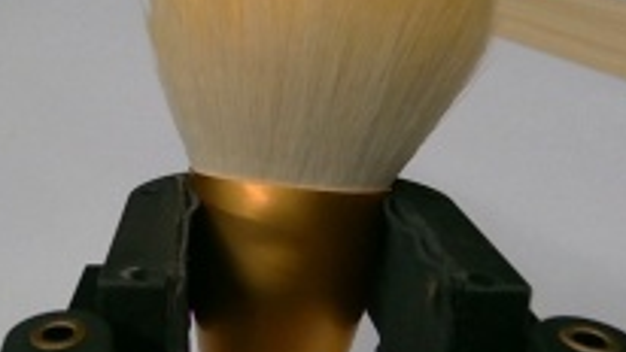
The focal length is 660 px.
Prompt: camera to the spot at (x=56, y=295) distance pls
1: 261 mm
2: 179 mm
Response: 1

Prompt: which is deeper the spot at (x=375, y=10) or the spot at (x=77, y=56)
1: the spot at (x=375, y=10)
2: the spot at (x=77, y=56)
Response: 2

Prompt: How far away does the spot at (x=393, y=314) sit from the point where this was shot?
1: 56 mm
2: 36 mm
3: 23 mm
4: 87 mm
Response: 4

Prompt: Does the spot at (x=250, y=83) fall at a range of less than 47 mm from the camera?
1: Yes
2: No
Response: 2

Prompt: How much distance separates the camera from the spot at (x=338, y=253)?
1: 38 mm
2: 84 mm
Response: 2

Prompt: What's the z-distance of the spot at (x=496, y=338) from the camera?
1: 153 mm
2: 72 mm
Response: 2

